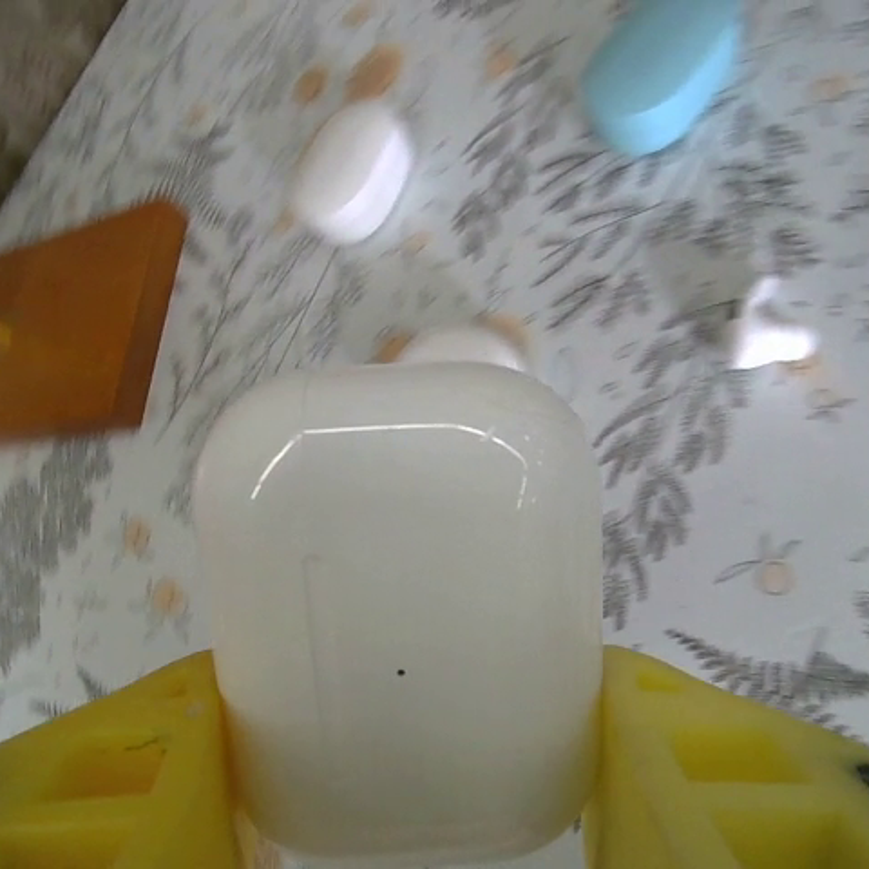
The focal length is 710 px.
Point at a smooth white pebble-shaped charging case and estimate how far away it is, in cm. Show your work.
Location: (353, 171)
Opposite edges: (315, 231), (394, 112)
Size in pixels = √((394 − 315)² + (231 − 112)²) = 143 px
Physical size ≈ 5.8 cm
Depth = focal length × physical size / size in pixels = 710 × 5.8 / 143 = 28.8 cm
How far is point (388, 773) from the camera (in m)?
0.07
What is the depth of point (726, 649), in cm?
18.4
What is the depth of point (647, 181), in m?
0.24
